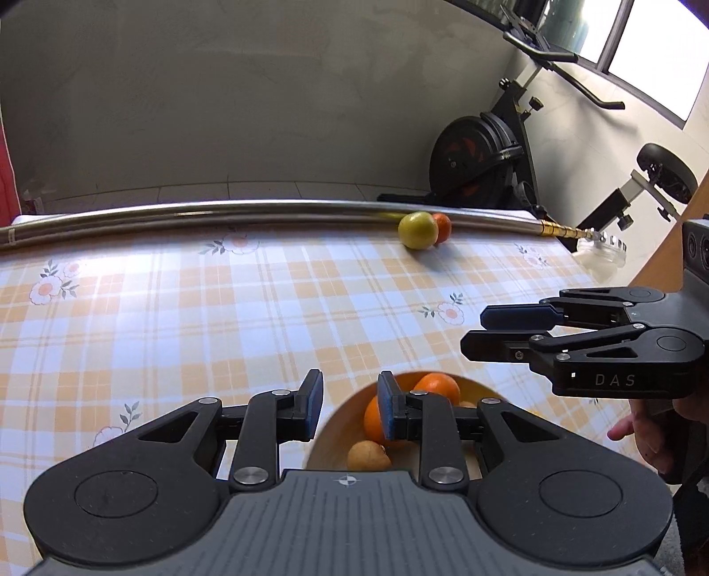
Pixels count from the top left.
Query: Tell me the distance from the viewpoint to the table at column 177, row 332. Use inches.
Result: 9.3
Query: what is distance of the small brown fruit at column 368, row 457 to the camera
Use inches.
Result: 7.2
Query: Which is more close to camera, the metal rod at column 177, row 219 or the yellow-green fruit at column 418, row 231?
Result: metal rod
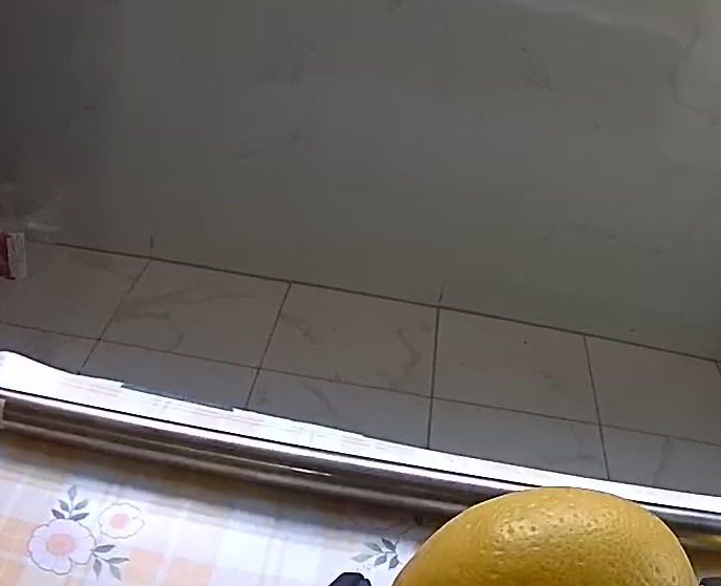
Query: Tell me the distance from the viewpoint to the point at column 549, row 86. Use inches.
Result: 50.7
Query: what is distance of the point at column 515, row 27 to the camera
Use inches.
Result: 49.0
